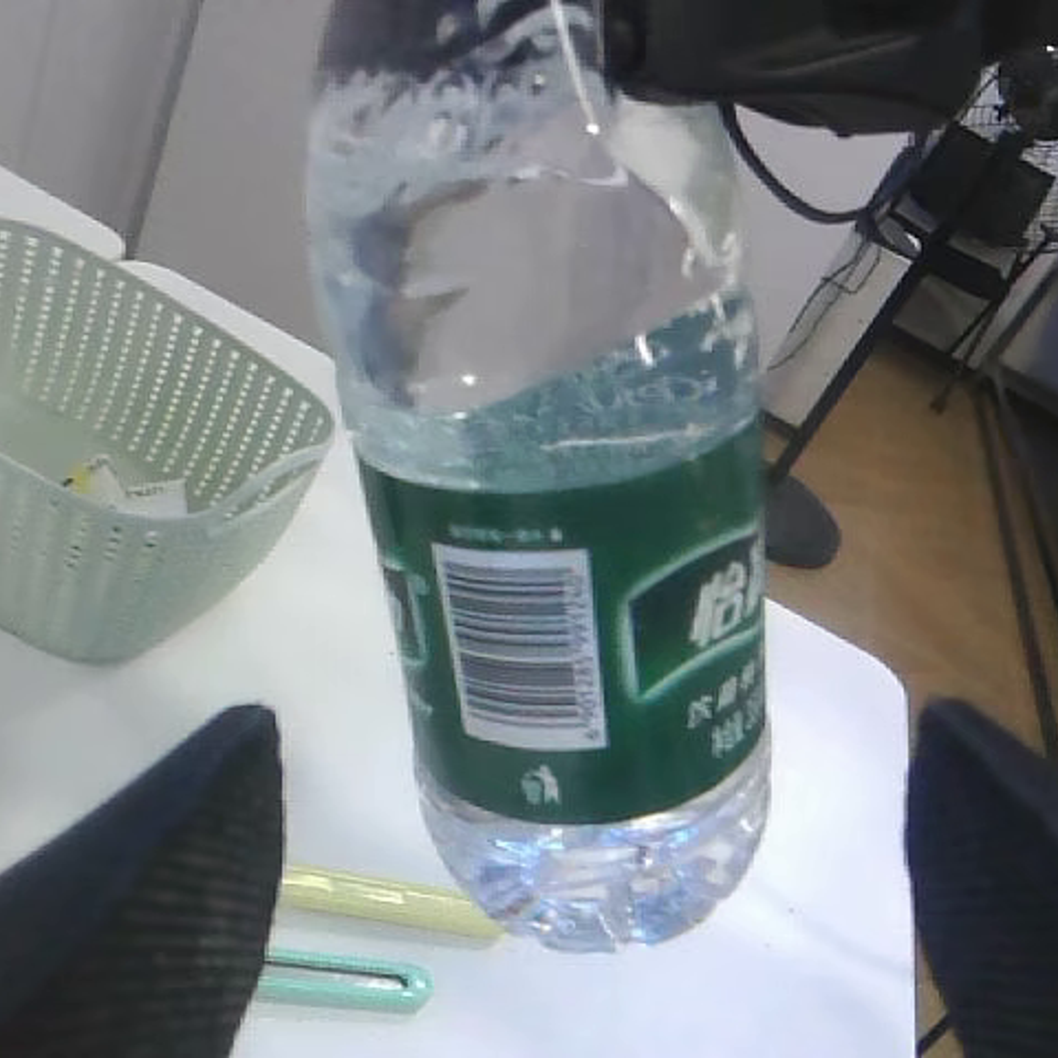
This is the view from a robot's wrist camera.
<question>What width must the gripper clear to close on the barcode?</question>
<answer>Roughly 0.023 m.</answer>
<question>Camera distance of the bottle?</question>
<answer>Roughly 0.150 m.</answer>
